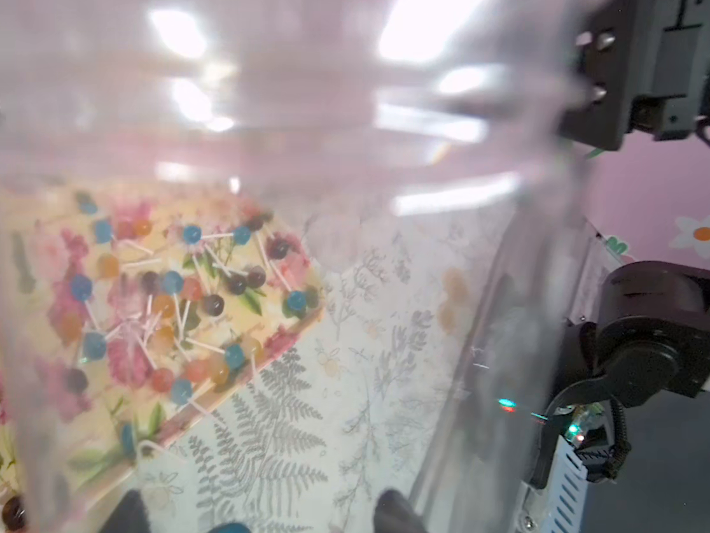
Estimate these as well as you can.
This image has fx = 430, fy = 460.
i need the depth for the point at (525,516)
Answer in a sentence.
The point at (525,516) lies at roughly 15.1 in from the camera.

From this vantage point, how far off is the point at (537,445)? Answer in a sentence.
Along the camera's viewing axis, the point at (537,445) is 16.4 in out.

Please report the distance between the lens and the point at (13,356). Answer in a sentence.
The camera is separated from the point at (13,356) by 7.8 in.

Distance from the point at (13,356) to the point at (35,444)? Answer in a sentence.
The estimated distance from the point at (13,356) to the point at (35,444) is 1.8 in.

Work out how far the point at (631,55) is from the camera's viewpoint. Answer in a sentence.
The point at (631,55) has a depth from the camera of 8.3 in.

